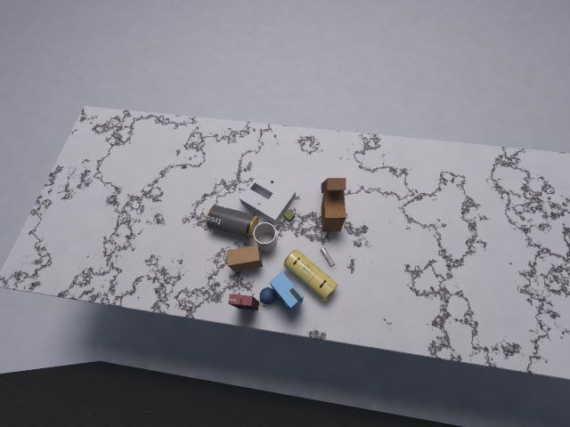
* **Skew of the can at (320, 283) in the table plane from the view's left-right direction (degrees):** 42 degrees
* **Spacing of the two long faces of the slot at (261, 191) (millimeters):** 23 mm
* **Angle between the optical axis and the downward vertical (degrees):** 22 degrees
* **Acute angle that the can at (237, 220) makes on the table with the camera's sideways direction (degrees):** 16 degrees
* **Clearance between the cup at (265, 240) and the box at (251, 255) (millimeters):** 7 mm
